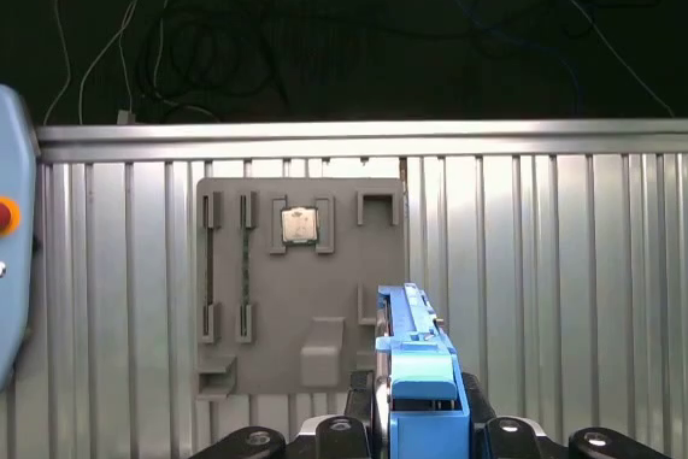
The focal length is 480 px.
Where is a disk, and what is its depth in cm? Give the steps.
Location: (418, 347)
Endpoints: (375, 390), (465, 385)
Size in pixels = sqrt((465 - 375)**2 + (390 - 385)**2) = 90 px
Physical size ~ 2.6 cm
Depth = focal length * physical size / size in pixels = 480 * 2.6 / 90 = 13.9 cm
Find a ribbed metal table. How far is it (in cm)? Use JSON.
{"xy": [603, 298], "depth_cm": 50.7}
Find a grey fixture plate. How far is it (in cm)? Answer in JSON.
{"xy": [303, 323], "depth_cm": 48.0}
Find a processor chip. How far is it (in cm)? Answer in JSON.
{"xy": [299, 223], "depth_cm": 46.8}
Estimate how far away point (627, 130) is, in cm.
50.7
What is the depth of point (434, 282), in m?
0.497
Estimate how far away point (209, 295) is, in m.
0.464
